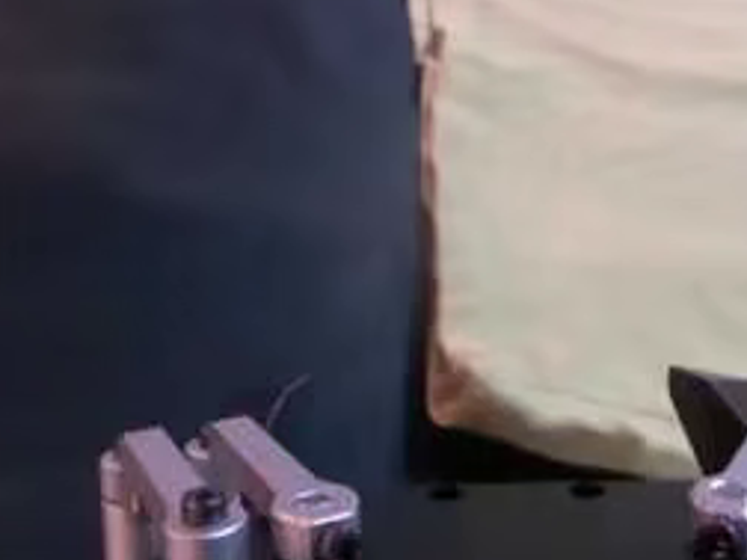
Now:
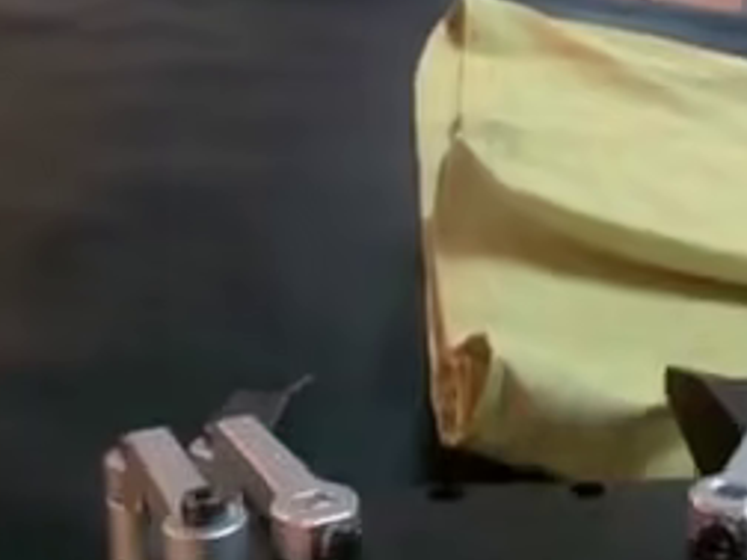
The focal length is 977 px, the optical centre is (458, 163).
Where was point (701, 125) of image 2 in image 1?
out of view
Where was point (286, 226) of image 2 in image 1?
[317, 13]
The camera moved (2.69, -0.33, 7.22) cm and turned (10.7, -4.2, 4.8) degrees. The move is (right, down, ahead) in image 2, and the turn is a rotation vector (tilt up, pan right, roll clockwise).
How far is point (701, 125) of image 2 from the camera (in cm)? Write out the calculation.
Same point in image 1: out of view, so can't triangulate
Depth by eye ≈ 41.9 cm
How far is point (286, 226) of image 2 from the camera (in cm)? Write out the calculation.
Same point in image 1: (317, 13)
Lens distortion: small
Corrected for the turn = (317, 13) rotated by (-10.7, 4.2, -4.8) degrees = (386, 206)
Disparity in x = 386 - 286 = 100 px
Pixels from centre = 386 - 458 = -72 px
Depth = (focal length · move right - pixels from centre · move ahead) / disparity = (977 · 2.69 - (-72) · 7.22) / 100 = (2628.13 - (-519.84)) / 100 = 3147.97 / 100 = 31.5 cm
